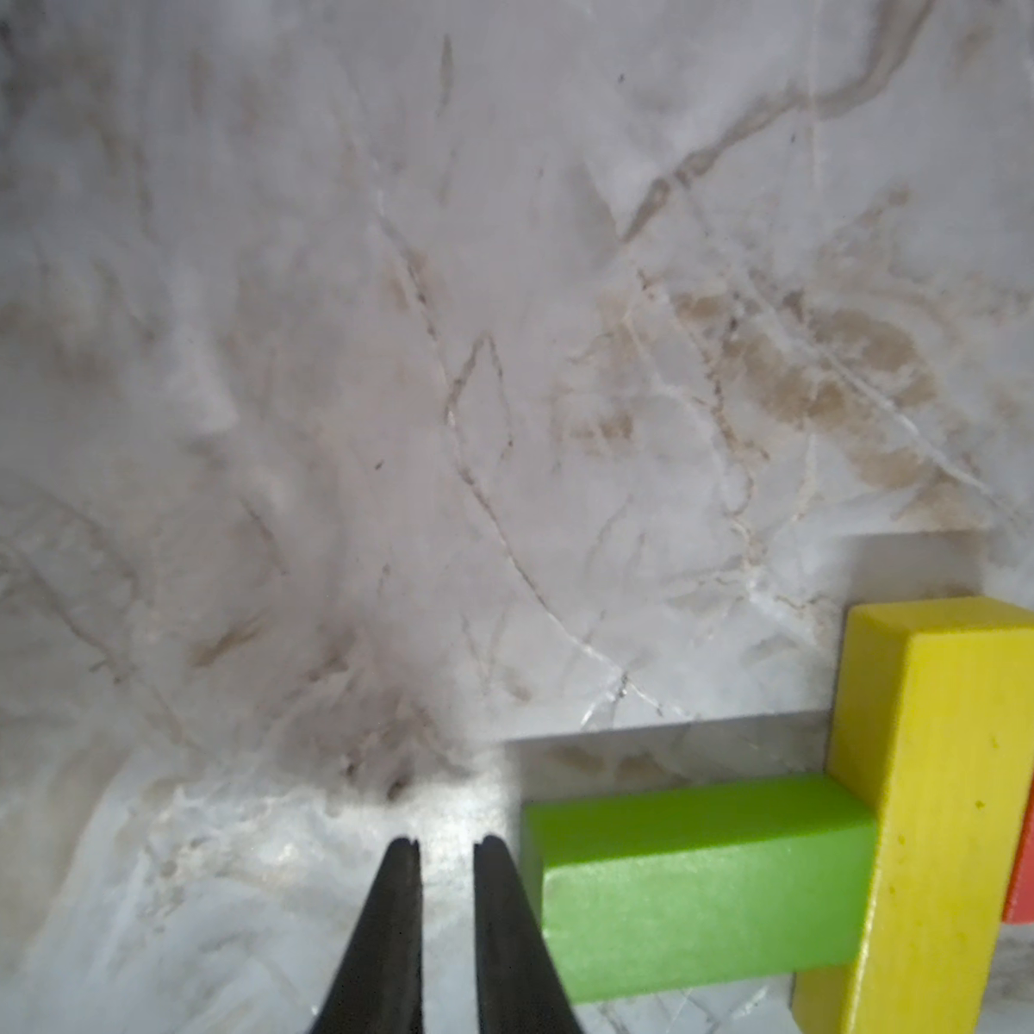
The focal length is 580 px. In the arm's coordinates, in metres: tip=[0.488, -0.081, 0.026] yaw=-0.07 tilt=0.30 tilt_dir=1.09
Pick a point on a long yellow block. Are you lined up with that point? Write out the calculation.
Long yellow block: at (946, 665)
Spot straight below the gripper: (442, 817)
Error right in the image ≈ 0.082 m
Error up in the image ≈ 0.030 m
Image right, in the arm's axes = (cos(yaw), sin(yaw)) = (cos(-0.07), sin(-0.07)) = (0.998, -0.070)
Image up, in the arm's axes = (-sin(yaw), cos(yaw)) = (0.070, 0.998)
Move = error right * image right + error up * image up = 0.082 * (0.998, -0.070) + 0.030 * (0.070, 0.998) = (0.084, 0.024) m
New position = tip + move = (0.488, -0.081) + (0.084, 0.024) = (0.572, -0.057) m
Length of the move = sqrt(0.084^2 + 0.024^2) = 0.087 m
Lined up (within 0.02 m)? 0.087 >= 0.02, so no
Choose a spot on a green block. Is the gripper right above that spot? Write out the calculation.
Green block: at (705, 885)
Spot straight below the gripper: (442, 817)
Error right in the image ≈ 0.044 m
Error up in the image ≈ -0.006 m
Image right, in the arm's axes = (cos(yaw), sin(yaw)) = (cos(-0.07), sin(-0.07)) = (0.998, -0.070)
Image up, in the arm's axes = (-sin(yaw), cos(yaw)) = (0.070, 0.998)
Move = error right * image right + error up * image up = 0.044 * (0.998, -0.070) + (-0.006) * (0.070, 0.998) = (0.043, -0.009) m
New position = tip + move = (0.488, -0.081) + (0.043, -0.009) = (0.531, -0.090) m
Length of the move = sqrt(0.043^2 + (-0.009)^2) = 0.044 m
Lined up (within 0.02 m)? 0.044 >= 0.02, so no
